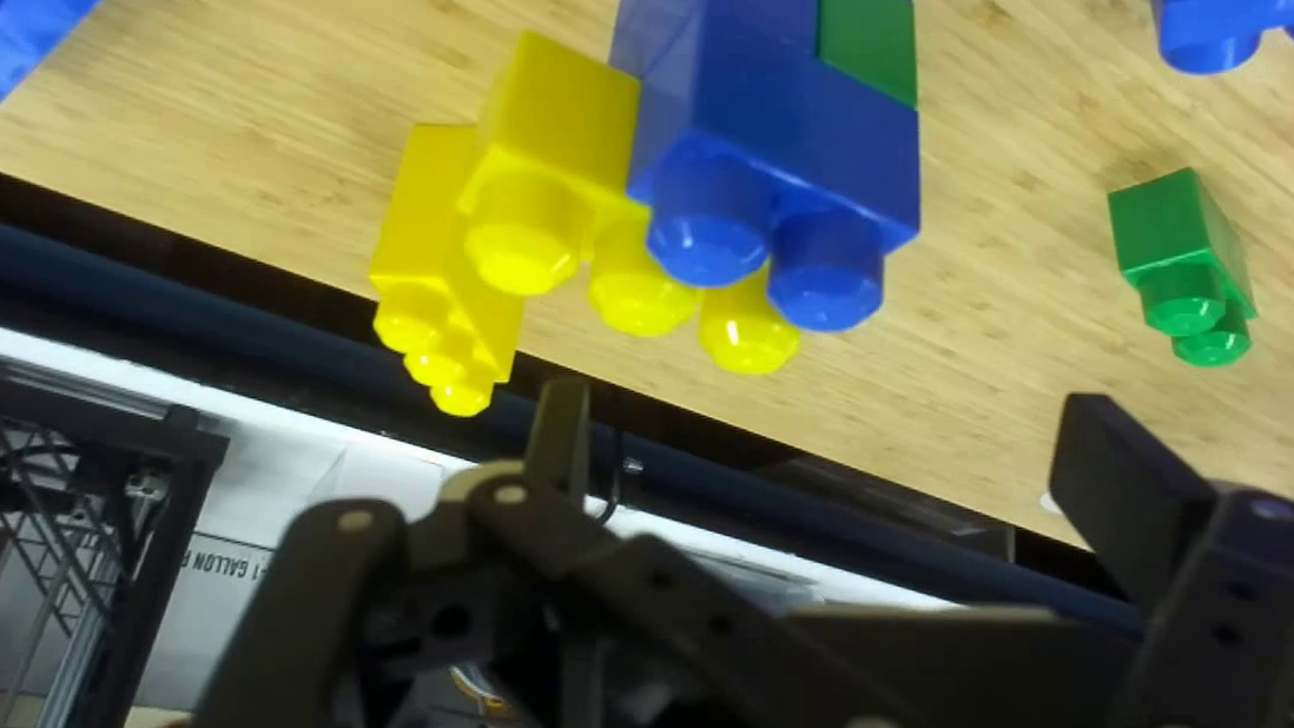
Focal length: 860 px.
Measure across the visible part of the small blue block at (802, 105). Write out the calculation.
True size ~ 6.3 cm
Endpoints: (639, 112), (899, 102)
Size in the image = sqrt((899 - 639)**2 + (112 - 102)**2) = 260 px
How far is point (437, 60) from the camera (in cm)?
32.8
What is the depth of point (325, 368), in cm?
58.0
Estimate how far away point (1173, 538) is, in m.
0.126
